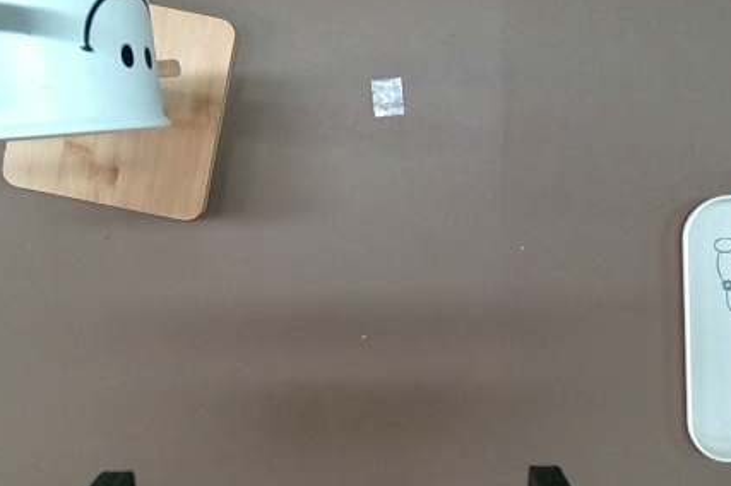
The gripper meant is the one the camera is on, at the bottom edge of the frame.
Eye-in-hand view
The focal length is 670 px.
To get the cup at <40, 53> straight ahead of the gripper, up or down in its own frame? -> up
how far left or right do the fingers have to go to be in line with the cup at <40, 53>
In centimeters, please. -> left by 11.4
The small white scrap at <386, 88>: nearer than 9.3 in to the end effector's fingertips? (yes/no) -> No.
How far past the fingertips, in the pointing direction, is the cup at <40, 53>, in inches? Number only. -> 3.5
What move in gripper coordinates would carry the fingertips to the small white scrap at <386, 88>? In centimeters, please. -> right by 1.6 / up by 14.5 / forward by 37.6
